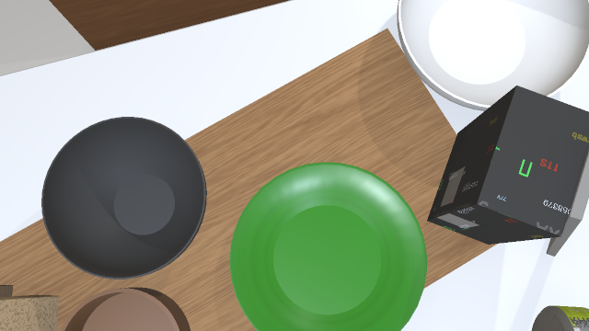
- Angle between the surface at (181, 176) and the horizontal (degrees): 45°
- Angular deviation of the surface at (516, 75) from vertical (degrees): 60°
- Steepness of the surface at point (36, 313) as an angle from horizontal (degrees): 73°
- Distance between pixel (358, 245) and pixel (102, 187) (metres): 0.25 m
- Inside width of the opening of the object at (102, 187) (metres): 0.14 m
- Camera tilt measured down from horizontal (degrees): 80°
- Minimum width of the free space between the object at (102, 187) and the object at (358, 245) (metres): 0.03 m
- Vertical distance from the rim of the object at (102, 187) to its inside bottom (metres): 0.06 m
